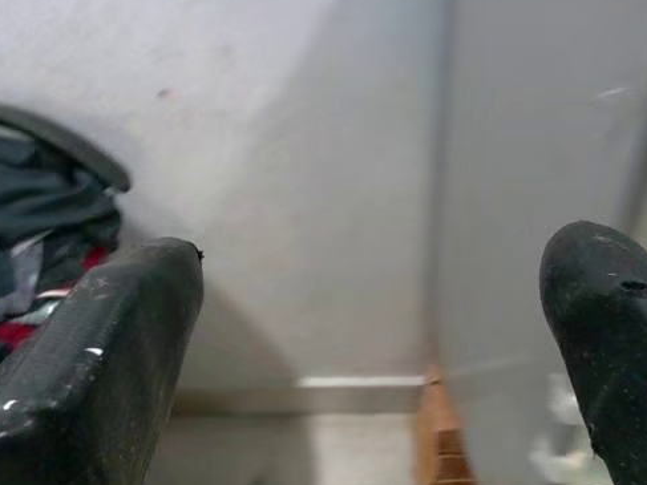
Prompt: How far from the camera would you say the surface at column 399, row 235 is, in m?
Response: 0.870 meters

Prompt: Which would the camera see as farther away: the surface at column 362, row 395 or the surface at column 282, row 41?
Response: The surface at column 362, row 395

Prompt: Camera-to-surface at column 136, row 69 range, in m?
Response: 0.746 meters

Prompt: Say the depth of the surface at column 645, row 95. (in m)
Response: 0.311 meters

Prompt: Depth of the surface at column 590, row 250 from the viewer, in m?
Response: 0.087 meters

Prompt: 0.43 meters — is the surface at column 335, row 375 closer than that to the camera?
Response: Nope

